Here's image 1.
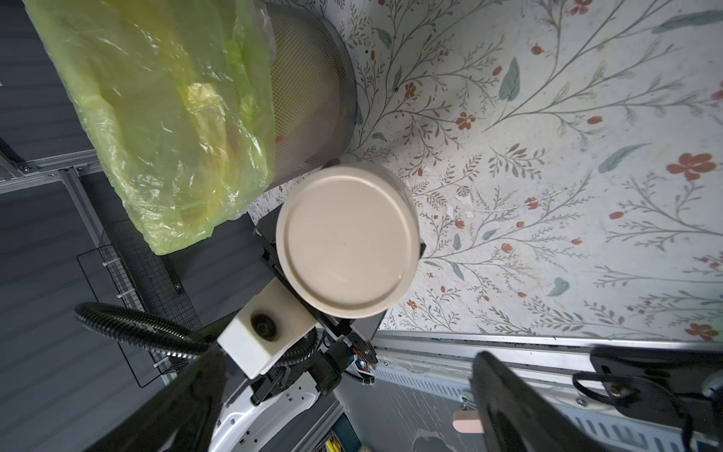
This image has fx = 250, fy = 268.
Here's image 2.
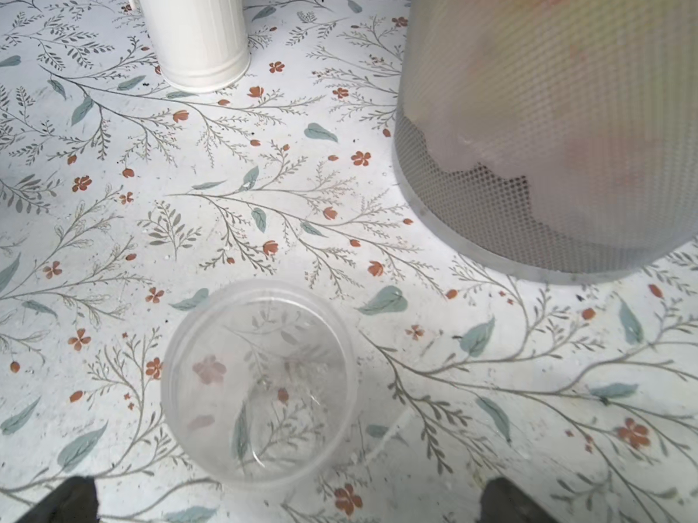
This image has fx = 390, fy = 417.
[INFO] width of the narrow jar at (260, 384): 4.9 inches.
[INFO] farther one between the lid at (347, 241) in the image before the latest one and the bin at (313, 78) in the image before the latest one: The bin.
